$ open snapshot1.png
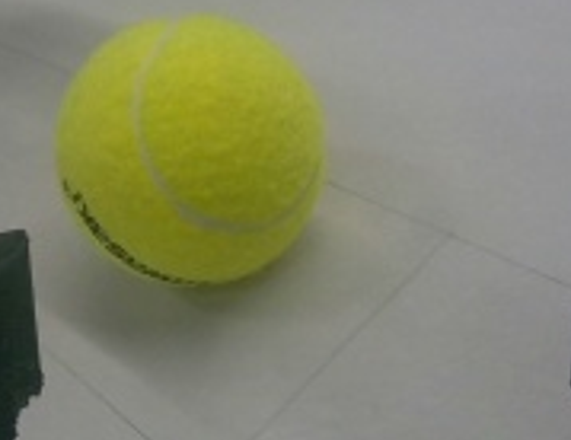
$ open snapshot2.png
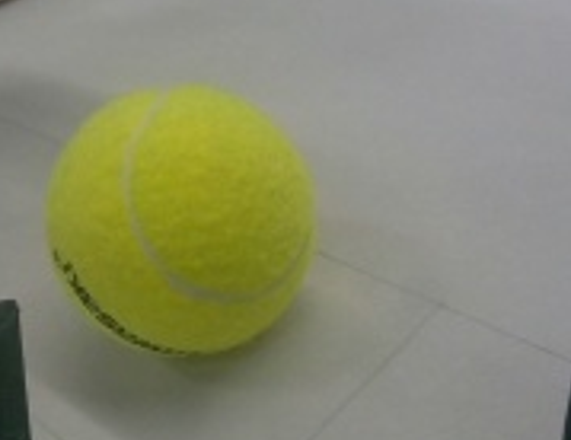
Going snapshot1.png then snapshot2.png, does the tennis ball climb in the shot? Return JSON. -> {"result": "no"}
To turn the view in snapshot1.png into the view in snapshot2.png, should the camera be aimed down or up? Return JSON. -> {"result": "up"}
